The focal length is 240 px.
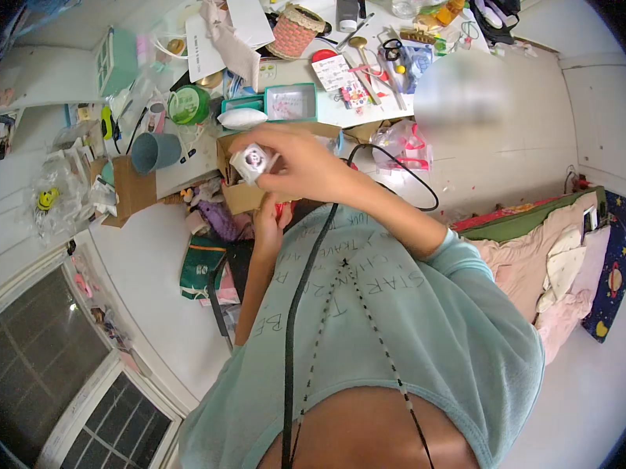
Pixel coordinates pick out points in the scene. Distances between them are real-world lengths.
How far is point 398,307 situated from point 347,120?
428mm

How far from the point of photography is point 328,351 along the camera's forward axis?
198mm

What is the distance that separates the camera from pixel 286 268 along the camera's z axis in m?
0.357

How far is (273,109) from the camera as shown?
0.477 m

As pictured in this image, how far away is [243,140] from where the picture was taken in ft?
0.732

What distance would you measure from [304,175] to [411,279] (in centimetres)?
14.9

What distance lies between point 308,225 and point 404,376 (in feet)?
1.021

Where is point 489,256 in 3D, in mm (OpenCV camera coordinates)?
(735, 87, 797)

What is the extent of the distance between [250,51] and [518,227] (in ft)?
3.897

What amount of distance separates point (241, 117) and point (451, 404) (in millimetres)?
498

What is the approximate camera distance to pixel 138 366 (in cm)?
64.8

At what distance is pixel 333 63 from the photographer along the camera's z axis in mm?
417

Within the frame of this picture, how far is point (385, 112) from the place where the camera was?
0.468 metres

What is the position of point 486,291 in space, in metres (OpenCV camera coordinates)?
(0.179, 0.057, 0.194)

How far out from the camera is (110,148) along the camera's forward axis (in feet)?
1.652

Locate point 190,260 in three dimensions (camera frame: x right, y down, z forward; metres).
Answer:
(-0.594, 0.121, 1.053)

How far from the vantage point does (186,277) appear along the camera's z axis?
0.969m
